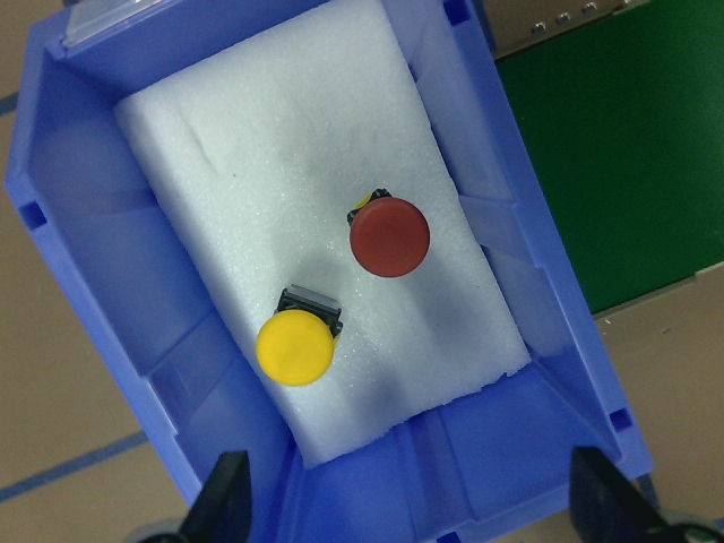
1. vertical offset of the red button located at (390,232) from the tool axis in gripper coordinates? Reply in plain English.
Go 2.6 in up.
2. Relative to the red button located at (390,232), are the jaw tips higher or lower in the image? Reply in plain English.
In the image, the jaw tips appear lower than the red button located at (390,232).
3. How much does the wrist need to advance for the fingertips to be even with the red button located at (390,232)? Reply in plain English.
The red button located at (390,232): 3.8 in.
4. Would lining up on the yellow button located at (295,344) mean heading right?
No.
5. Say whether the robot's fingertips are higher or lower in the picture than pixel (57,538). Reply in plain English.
In the picture, the robot's fingertips appear higher than pixel (57,538).
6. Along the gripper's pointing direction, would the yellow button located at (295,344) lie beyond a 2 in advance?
Yes.
